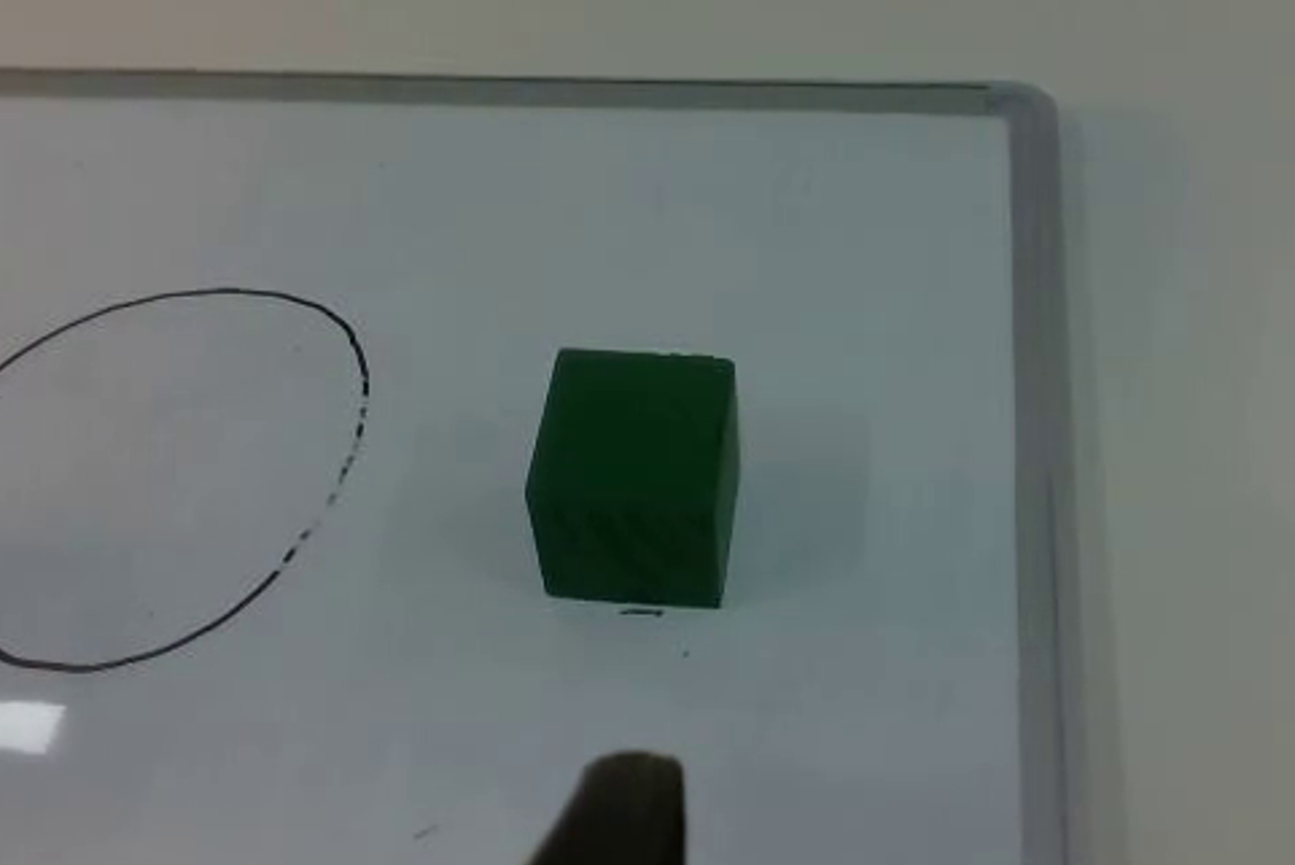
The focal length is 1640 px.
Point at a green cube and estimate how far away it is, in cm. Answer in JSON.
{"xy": [634, 470], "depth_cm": 41.3}
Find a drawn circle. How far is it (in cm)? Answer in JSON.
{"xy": [251, 335], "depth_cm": 52.2}
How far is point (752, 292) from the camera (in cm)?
52.3
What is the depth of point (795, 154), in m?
0.565
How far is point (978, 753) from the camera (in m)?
0.413
